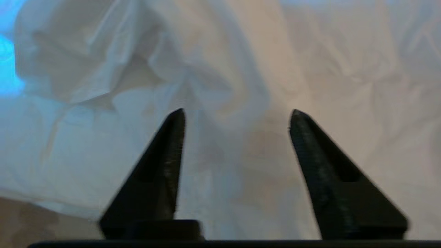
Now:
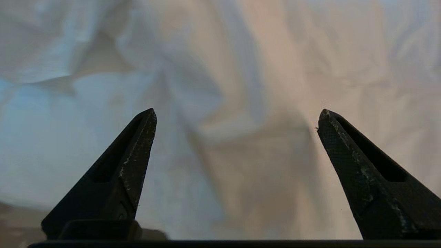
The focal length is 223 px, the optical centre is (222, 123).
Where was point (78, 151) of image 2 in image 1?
[117, 157]
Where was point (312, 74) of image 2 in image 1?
[322, 75]
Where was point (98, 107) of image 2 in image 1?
[134, 117]
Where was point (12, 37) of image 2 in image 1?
[68, 65]
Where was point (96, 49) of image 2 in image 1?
[131, 69]
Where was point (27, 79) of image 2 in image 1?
[76, 98]
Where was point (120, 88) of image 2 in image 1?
[151, 99]
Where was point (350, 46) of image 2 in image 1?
[358, 46]
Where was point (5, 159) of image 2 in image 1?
[60, 167]
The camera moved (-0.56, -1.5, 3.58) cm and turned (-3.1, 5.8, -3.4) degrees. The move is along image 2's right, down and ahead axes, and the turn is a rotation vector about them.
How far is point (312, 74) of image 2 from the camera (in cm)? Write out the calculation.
In image 1: (322, 75)
Lens distortion: small
Without the rotation = (322, 75) rotated by (3.1, -5.8, 3.4) degrees = (300, 70)
Disparity in x = 300 - 312 = -12 px
Pixels from centre = 300 - 222 = 78 px
Depth = (focal length * move right - pixels from centre * move ahead) / disparity = (223 * (-0.56) - 78 * 3.58) / (-12) = (-124.88 - 279.24) / (-12) = -404.12 / (-12) = 33.7 cm
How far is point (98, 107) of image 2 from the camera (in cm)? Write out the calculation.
In image 1: (134, 117)
Lens distortion: small
Without the rotation = (134, 117) rotated by (3.1, -5.8, 3.4) degrees = (107, 98)
Disparity in x = 107 - 98 = 9 px, too small to triangulate
Depth: about 29.7 cm
